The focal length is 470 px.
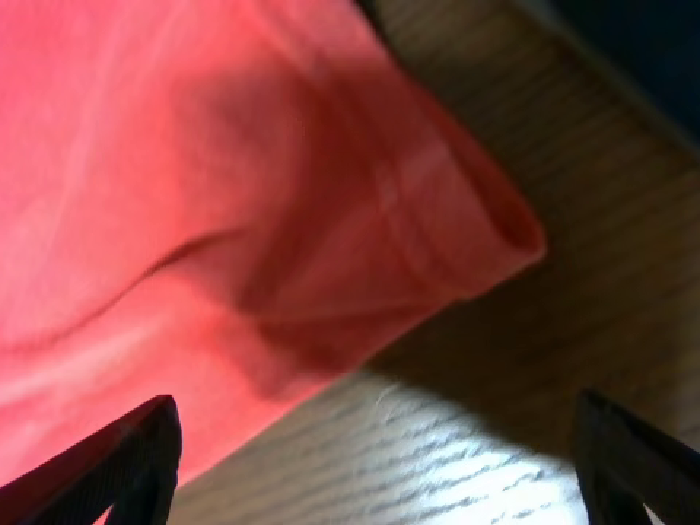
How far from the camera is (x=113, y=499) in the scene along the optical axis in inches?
2.97

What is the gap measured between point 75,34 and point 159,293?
8.1cm

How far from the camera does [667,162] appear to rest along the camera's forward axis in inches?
3.61

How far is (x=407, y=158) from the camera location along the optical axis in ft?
0.361

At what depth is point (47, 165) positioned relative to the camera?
0.150 meters

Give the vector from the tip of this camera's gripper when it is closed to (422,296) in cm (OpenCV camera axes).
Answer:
(1.3, -2.6, 1.7)

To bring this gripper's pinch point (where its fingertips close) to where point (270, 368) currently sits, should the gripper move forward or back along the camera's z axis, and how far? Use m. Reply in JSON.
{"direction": "forward", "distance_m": 0.033}

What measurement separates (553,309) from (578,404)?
0.067 feet

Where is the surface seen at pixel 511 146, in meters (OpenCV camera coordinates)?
(0.036, -0.025, 0.102)

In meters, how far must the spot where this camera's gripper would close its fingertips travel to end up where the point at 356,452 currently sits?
0.030

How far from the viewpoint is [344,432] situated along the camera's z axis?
0.399 ft

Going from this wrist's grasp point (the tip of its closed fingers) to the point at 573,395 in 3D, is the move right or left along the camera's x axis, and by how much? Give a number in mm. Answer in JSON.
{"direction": "right", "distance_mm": 45}

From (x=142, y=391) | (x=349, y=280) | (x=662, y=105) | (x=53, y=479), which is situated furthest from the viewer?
(x=142, y=391)

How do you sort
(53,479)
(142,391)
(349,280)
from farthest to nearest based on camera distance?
(142,391) → (349,280) → (53,479)

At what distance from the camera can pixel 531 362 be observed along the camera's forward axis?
104mm

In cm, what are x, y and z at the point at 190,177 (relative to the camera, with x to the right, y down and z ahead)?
(-4.4, -2.3, 13.2)

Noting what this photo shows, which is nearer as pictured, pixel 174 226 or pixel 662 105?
pixel 662 105

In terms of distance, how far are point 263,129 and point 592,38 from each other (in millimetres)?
78

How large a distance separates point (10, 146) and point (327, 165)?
11.0 cm

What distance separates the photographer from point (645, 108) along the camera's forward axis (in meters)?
0.091

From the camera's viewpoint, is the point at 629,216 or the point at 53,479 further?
the point at 629,216

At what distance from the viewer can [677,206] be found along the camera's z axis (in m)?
0.092

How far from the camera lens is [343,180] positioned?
11.6cm

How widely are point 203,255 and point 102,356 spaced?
4.9 centimetres

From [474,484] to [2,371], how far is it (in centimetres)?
15.7

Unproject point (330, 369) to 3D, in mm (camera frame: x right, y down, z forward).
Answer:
(-5, 27, 122)

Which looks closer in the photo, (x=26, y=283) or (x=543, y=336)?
(x=543, y=336)
